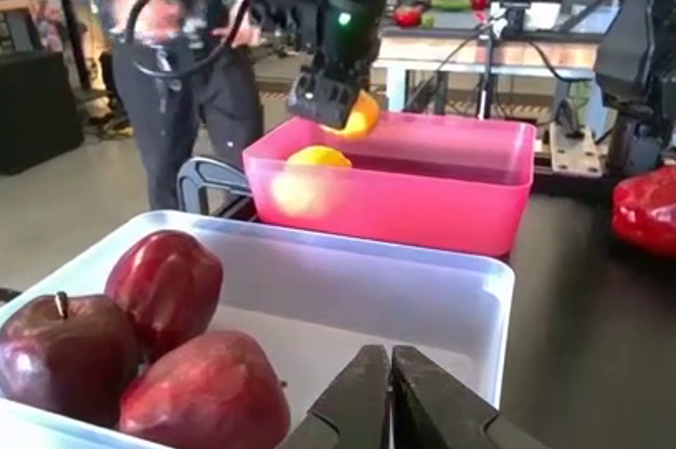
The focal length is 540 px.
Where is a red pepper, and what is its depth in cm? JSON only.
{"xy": [668, 202], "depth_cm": 41.1}
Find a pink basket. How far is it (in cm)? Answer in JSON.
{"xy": [433, 187], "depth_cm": 42.9}
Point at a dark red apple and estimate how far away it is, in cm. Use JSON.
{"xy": [205, 406], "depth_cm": 23.7}
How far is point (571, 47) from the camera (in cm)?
143.7
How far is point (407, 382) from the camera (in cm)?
8.6
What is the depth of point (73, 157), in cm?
326.7
